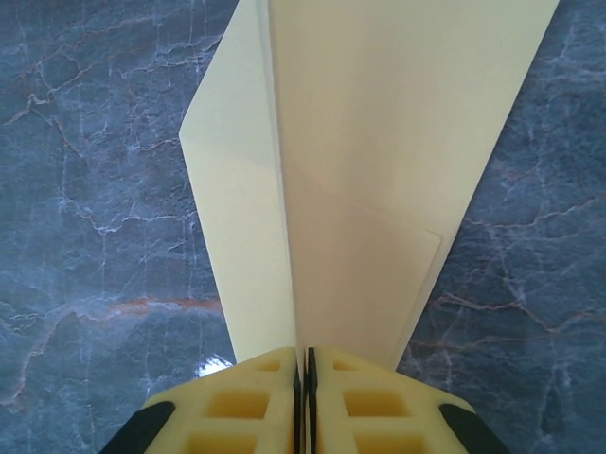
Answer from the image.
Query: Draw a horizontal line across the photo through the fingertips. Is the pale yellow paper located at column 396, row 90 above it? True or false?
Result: True
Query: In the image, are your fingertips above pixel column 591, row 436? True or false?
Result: True
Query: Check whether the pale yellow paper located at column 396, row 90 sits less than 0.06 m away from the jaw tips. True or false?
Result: False
